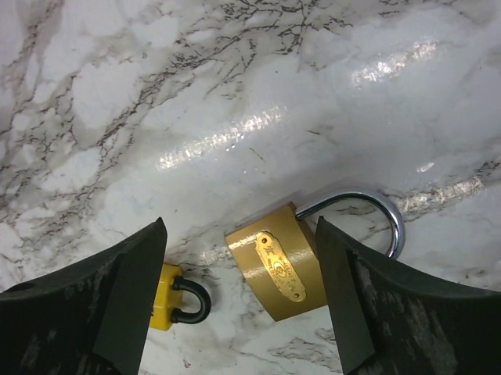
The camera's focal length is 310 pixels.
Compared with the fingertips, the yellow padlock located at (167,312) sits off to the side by 5.4 cm left.
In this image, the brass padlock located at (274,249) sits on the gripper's right.
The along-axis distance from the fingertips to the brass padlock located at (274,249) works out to 1.0 cm.
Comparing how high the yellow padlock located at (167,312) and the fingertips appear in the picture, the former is lower.
